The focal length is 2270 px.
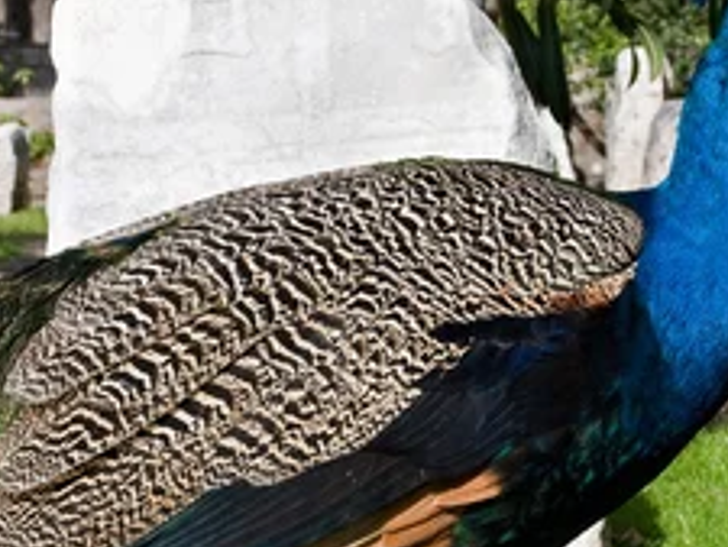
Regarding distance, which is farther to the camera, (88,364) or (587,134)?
(587,134)

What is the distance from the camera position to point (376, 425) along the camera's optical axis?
3.19 meters

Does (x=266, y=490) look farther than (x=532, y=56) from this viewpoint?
No

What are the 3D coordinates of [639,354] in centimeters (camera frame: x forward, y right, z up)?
(333, 39, -12)

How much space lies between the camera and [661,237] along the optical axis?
11.2 ft

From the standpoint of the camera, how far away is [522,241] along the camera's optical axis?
11.0ft

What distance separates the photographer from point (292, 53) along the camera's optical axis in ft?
15.7

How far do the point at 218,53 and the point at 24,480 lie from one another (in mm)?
1837

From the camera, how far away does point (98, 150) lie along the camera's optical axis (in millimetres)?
4850

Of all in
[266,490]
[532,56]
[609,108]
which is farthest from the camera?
[609,108]

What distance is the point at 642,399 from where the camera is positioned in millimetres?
3330

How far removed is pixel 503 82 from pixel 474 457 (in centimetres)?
163

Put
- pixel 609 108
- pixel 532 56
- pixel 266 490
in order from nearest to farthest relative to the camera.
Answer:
1. pixel 266 490
2. pixel 532 56
3. pixel 609 108

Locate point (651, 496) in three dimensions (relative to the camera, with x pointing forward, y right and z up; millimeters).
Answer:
(6032, 753, -587)

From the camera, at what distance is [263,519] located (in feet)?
10.3

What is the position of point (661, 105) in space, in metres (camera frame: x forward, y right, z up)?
(11.47, 1.46, 0.83)

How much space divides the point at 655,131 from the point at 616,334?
788 cm

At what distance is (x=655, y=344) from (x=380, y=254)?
419 mm

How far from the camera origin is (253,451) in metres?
3.17

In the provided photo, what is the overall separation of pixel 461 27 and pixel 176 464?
1842 mm

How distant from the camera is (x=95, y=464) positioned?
3.16m

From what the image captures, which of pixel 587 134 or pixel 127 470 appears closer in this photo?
pixel 127 470

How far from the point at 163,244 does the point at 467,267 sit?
1.48 feet
